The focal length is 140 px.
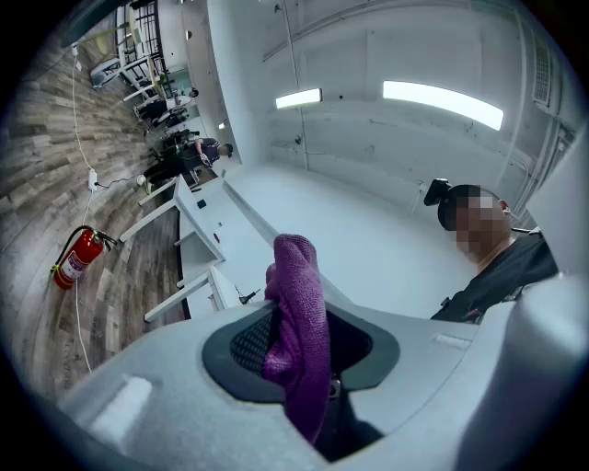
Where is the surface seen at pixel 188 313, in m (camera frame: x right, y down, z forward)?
(-1.140, 0.844, 1.131)

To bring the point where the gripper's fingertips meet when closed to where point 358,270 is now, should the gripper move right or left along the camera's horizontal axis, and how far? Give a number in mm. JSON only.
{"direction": "right", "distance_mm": 557}

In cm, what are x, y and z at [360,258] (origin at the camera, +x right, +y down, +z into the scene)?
(62.1, 24.0, 127.5)

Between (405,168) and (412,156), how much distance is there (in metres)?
0.201

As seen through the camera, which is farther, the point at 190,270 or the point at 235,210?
the point at 235,210

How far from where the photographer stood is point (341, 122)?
1.909 m

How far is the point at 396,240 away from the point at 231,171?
383.5 cm

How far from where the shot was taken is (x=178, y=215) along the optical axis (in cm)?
261.6

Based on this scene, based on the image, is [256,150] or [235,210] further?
[256,150]

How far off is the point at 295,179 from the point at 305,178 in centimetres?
18.5

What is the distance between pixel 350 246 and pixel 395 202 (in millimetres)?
1123

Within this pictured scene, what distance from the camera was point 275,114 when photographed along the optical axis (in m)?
2.807

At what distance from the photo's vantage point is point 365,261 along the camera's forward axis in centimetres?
123.8

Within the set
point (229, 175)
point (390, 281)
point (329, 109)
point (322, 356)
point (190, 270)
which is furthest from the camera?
point (229, 175)

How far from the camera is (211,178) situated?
3.699 metres

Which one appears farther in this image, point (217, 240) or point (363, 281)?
point (217, 240)

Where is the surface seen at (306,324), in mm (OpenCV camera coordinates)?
(6, 60, 82)

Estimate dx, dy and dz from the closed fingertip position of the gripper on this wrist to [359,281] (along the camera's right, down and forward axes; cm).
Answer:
(53.5, 36.7, 99.7)

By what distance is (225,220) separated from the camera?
85.98 inches

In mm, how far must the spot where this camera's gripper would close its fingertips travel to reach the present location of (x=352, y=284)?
1164

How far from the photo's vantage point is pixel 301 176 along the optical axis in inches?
106.77

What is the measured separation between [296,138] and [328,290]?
2.652m

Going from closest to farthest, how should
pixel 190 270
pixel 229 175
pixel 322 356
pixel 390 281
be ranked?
pixel 322 356 < pixel 390 281 < pixel 190 270 < pixel 229 175

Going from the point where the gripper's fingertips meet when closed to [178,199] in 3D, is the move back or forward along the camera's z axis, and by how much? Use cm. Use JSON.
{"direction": "forward", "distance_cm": 84.0}

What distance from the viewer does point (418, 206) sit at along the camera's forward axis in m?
1.506

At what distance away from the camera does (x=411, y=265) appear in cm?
111.5

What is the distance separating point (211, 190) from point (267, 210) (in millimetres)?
2183
